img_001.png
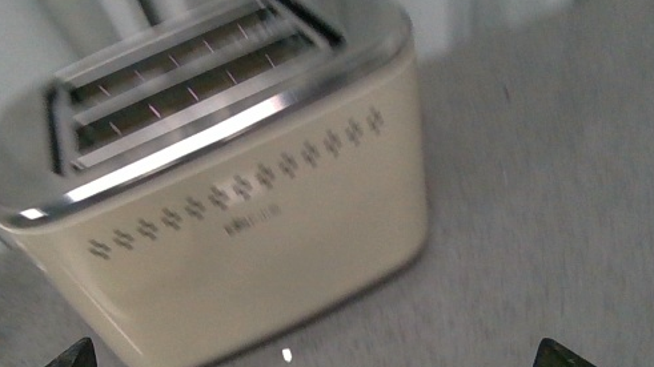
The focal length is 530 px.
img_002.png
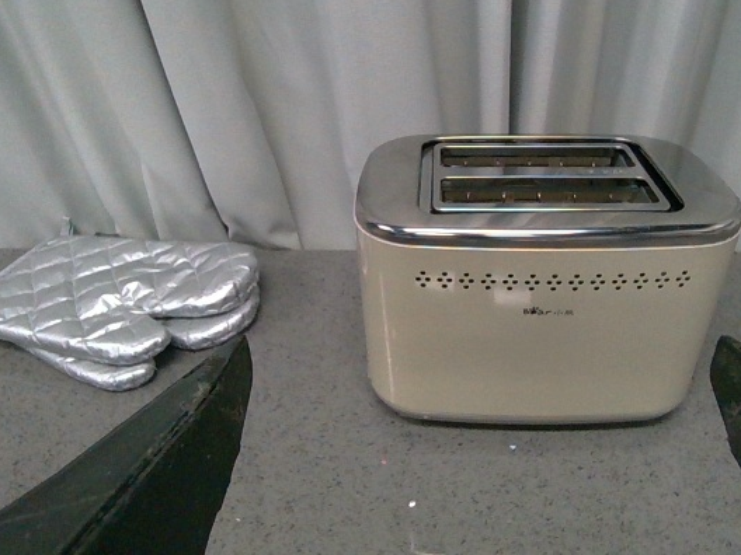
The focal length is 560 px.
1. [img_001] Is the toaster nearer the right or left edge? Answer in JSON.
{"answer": "left"}
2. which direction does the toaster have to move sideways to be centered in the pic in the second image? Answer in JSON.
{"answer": "left"}
